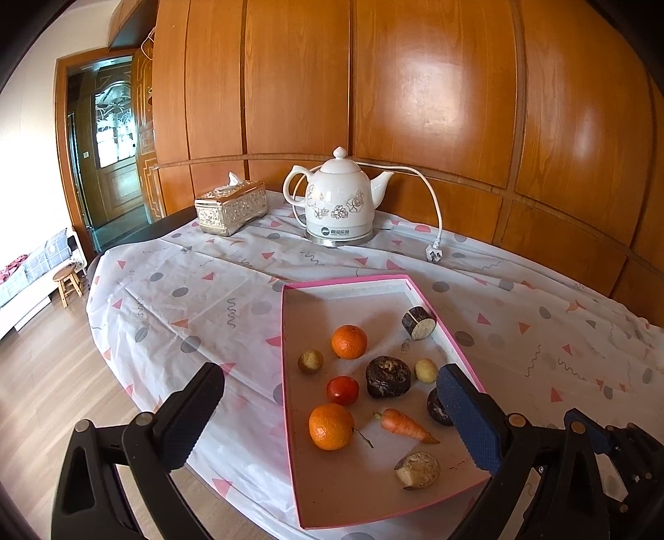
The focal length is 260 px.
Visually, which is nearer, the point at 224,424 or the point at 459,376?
the point at 459,376

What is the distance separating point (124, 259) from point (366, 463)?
24.92 inches

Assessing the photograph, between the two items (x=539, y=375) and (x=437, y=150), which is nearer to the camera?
(x=539, y=375)

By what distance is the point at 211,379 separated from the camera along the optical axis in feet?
0.301

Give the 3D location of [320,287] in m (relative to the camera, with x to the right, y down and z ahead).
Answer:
(-0.013, -0.002, 0.355)

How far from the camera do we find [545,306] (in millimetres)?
343

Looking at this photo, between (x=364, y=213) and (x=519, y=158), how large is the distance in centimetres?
36.0

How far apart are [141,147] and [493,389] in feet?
9.166

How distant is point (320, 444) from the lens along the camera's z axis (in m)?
0.174

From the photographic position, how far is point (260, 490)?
164mm

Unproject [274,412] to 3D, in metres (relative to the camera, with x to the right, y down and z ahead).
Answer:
(-0.053, 0.118, 0.221)

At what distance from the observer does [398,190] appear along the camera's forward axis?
545 millimetres

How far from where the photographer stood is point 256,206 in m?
0.620

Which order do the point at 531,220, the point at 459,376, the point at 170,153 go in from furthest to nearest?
the point at 170,153 → the point at 531,220 → the point at 459,376

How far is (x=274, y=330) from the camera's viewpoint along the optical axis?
31.7 cm

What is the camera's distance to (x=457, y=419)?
8.2 cm

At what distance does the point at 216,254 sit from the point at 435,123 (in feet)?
1.766

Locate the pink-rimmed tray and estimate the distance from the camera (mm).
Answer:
[286, 374], 238 mm
